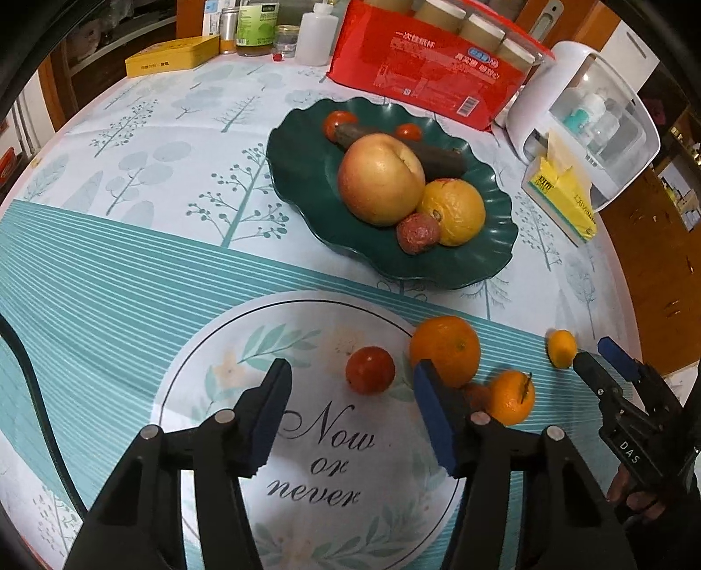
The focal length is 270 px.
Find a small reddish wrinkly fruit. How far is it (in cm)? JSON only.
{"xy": [416, 233], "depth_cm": 17.3}
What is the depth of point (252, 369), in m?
0.14
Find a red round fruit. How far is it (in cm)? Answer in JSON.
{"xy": [370, 369], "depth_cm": 13.7}
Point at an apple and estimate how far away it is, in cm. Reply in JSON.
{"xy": [380, 179], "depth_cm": 15.3}
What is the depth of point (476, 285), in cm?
20.8
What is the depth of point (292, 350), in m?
0.15
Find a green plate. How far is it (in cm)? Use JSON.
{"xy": [309, 217], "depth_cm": 16.4}
